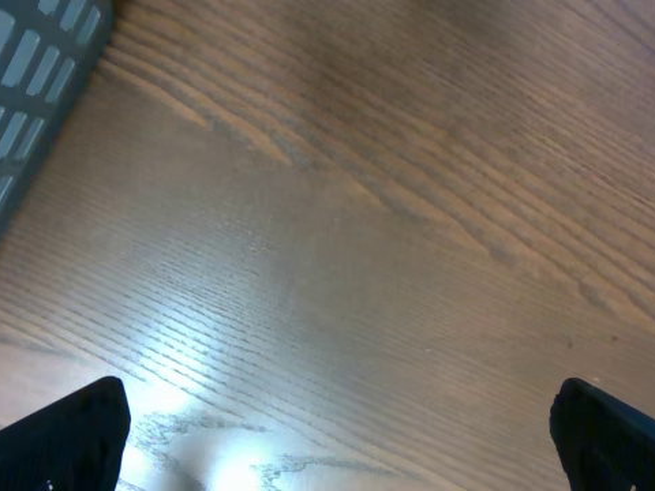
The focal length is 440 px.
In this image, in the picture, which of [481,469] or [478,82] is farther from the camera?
[481,469]

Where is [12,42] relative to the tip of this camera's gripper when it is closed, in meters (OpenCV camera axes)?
(-0.136, -0.120, 0.095)

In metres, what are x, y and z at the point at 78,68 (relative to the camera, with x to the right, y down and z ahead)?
(-0.151, -0.107, 0.270)

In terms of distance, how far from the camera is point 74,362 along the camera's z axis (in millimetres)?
310

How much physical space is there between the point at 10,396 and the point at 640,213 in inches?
19.11

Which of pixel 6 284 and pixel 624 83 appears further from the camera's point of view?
pixel 624 83

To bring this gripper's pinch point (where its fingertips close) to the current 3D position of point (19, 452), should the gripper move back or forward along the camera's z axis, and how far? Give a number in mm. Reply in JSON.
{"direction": "back", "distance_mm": 30}

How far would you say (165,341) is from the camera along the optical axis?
0.32 metres

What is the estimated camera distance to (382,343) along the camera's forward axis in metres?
0.33

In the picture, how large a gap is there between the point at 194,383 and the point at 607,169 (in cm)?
35.1

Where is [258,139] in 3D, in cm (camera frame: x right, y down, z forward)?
(-4.8, -7.3, 30.9)

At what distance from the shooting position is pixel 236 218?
1.025 feet

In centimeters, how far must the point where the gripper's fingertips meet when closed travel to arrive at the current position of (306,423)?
25.5

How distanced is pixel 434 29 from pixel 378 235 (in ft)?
0.50

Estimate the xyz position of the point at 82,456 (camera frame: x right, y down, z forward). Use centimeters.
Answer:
(-4.5, 3.8, 8.1)

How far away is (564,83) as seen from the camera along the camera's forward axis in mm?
326

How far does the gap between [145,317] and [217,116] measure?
0.15 metres

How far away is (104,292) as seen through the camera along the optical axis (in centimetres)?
30.8

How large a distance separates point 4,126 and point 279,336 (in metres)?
0.20

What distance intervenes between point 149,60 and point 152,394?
0.758 ft

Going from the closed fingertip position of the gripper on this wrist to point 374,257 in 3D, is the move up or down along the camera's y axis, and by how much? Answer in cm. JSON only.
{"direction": "up", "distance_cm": 2.5}

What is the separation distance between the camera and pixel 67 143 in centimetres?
29.8

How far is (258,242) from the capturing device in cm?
31.5

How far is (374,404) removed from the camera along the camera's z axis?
0.33 m
